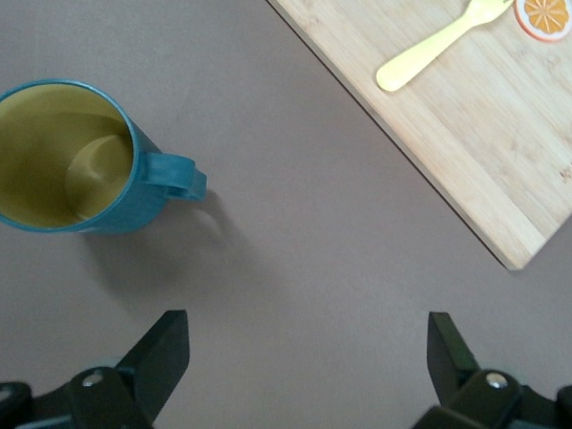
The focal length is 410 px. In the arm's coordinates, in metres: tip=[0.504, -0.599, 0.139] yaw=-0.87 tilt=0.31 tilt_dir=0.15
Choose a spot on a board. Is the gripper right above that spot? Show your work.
Board: at (499, 104)
Going straight down, the gripper lands at: (288, 298)
Offset right in the picture ~ 0.176 m
Offset up in the picture ~ 0.155 m
Picture right, in the arm's axes = (cos(yaw), sin(yaw)) = (cos(-0.87), sin(-0.87)) = (0.645, -0.764)
Picture up, in the arm's axes = (-sin(yaw), cos(yaw)) = (0.764, 0.645)
Move = offset right * picture right + offset up * picture up = 0.176 * (0.645, -0.764) + 0.155 * (0.764, 0.645) = (0.232, -0.034) m
Goal = tip + move = (0.504, -0.599) + (0.232, -0.034) = (0.736, -0.633) m
Distance to move = sqrt(0.232**2 + (-0.034)**2) = 0.234 m
Lined up (within 0.02 m)? 0.234 >= 0.02, so no
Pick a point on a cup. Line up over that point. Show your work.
Cup: at (63, 156)
Going straight down, the gripper lands at: (288, 298)
Offset right in the picture ~ -0.159 m
Offset up in the picture ~ 0.101 m
Picture right, in the arm's axes = (cos(yaw), sin(yaw)) = (cos(-0.87), sin(-0.87)) = (0.645, -0.764)
Picture up, in the arm's axes = (-sin(yaw), cos(yaw)) = (0.764, 0.645)
Move = offset right * picture right + offset up * picture up = -0.159 * (0.645, -0.764) + 0.101 * (0.764, 0.645) = (-0.025, 0.187) m
Goal = tip + move = (0.504, -0.599) + (-0.025, 0.187) = (0.479, -0.412) m
Distance to move = sqrt((-0.025)**2 + 0.187**2) = 0.189 m
Lined up before moving (within 0.02 m)? 0.189 >= 0.02, so no
